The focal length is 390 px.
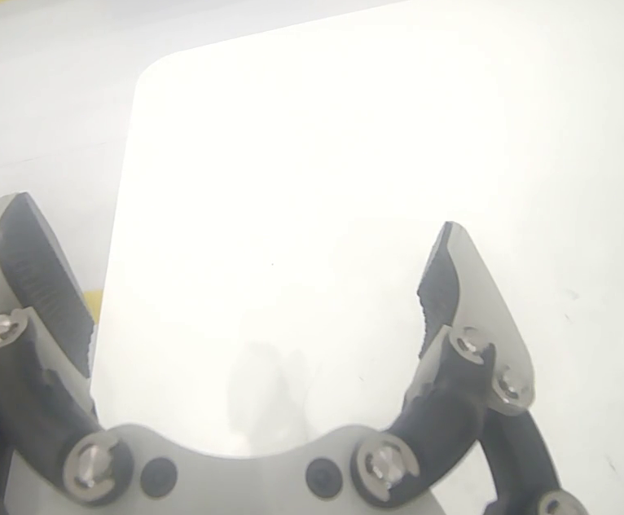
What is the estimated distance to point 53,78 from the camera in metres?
1.702

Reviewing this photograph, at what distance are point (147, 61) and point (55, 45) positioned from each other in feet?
2.344

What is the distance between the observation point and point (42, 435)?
0.214ft

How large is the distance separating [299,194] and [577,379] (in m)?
0.206

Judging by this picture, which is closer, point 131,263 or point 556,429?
point 556,429

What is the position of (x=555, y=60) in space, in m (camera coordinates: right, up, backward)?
(0.222, 0.178, -0.361)

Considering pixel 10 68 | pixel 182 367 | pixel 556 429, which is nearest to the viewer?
pixel 556 429

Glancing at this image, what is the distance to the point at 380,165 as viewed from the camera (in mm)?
320

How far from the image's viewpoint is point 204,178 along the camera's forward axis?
1.086 ft

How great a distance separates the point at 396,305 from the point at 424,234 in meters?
0.059

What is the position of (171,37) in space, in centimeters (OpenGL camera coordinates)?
(-69.4, 110.1, -175.8)

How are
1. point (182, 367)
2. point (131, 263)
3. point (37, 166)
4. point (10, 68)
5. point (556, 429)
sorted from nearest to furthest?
point (556, 429)
point (182, 367)
point (131, 263)
point (37, 166)
point (10, 68)

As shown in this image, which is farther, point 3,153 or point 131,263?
point 3,153

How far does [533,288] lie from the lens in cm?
26.2

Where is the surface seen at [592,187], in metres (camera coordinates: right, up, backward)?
(0.197, 0.050, -0.295)

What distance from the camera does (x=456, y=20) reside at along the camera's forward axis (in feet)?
1.323

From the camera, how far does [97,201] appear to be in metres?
1.294

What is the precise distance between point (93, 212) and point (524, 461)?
4.768 feet

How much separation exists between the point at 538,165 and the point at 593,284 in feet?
0.318

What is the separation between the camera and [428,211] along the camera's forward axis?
296mm

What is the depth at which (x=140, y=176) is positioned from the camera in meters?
0.341

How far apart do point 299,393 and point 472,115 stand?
0.264m

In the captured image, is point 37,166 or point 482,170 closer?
point 482,170
